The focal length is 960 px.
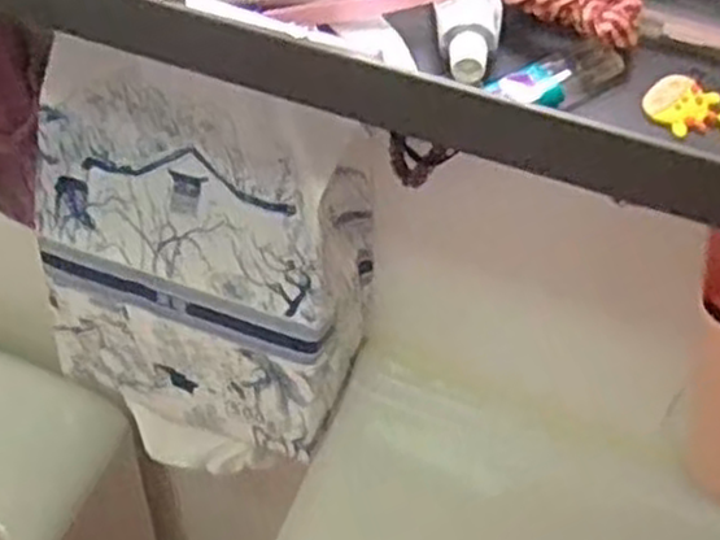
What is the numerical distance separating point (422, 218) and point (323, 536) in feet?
0.748

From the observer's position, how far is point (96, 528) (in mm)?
971

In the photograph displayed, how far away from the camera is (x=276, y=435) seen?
0.676 m

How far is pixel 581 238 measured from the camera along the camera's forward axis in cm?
63.9

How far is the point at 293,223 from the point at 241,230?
3.4 cm

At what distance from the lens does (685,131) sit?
1.332 feet

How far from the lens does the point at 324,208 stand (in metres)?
0.622

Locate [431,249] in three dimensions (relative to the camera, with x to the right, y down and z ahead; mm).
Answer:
(51, -15, 683)

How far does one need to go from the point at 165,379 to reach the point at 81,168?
0.167 metres

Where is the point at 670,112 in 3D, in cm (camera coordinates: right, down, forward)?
(13.2, -6.7, 40.8)

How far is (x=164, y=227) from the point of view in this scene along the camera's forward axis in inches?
23.76

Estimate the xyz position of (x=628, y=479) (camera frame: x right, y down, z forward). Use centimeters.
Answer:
(18.6, 14.5, 66.8)

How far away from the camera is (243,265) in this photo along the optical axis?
1.946 feet

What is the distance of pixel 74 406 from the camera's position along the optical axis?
93.8 centimetres

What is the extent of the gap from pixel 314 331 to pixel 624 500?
0.842ft

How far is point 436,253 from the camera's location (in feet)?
2.243
